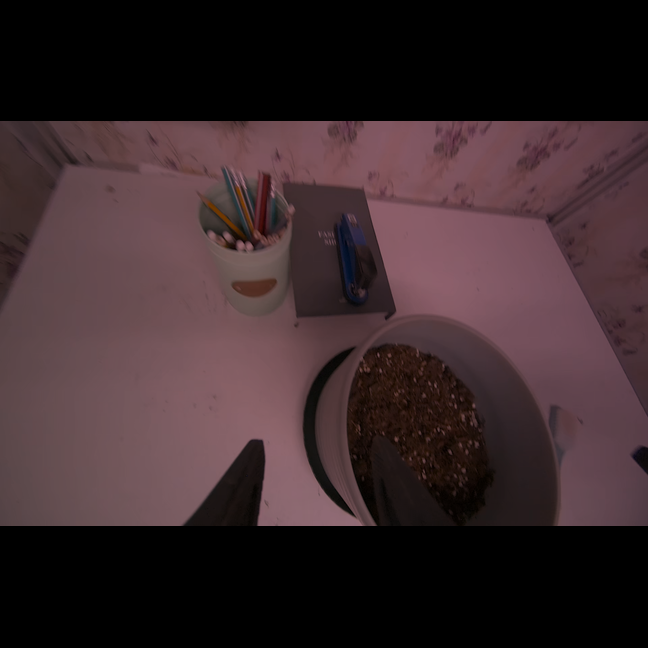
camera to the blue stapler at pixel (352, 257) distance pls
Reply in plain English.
It's roughly 36.1 cm from the lens.
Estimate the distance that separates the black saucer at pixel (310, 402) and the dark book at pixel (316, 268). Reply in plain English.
Around 20.2 cm, point to point.
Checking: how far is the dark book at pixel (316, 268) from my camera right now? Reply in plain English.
38.4 cm.
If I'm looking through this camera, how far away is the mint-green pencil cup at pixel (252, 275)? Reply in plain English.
About 27.6 cm.
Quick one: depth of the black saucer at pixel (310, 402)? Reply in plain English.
Around 34.2 cm.
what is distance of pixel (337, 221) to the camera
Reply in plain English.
It's about 43.4 cm away.
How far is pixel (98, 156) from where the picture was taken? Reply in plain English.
Close to 44.8 cm.
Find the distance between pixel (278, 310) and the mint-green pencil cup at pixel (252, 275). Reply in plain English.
My estimate is 11.9 cm.
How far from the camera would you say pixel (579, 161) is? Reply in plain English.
It's 53.6 cm away.
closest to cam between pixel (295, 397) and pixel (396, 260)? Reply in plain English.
pixel (295, 397)
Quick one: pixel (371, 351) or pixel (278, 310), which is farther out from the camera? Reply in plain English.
Pixel (278, 310) is the farther one.
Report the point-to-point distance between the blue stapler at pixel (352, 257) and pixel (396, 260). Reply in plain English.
Just about 16.1 cm.
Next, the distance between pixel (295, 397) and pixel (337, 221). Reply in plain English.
30.9 cm or so.
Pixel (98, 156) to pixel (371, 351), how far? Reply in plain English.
They're about 63.0 cm apart.
